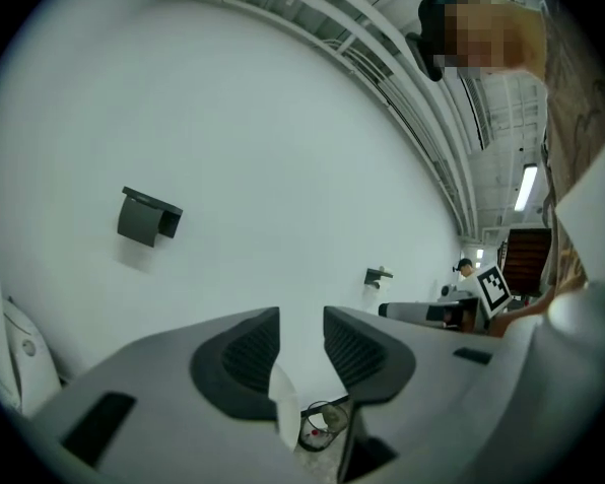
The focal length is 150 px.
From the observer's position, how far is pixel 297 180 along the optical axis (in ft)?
2.072

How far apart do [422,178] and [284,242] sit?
179.7 cm

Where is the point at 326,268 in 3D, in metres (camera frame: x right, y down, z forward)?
(0.114, 0.127, 0.726)

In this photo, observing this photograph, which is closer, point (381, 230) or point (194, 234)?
point (194, 234)

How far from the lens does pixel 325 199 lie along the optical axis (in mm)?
708

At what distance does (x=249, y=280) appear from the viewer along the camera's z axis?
21.59 inches

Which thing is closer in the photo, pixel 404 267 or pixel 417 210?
pixel 404 267

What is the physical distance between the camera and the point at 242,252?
0.533 meters

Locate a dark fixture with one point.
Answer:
(146, 217)

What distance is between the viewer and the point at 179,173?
40.7cm

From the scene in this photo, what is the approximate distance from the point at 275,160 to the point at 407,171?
1.285 metres

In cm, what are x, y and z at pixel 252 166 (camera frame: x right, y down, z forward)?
(-19.3, -28.7, 53.3)

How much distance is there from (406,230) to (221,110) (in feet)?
4.786

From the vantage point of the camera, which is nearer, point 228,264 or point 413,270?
point 228,264

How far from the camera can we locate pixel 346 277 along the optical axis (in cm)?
79.7

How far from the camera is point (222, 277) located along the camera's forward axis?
0.501 meters

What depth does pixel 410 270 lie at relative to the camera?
1222 millimetres

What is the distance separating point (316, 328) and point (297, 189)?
66.9 centimetres
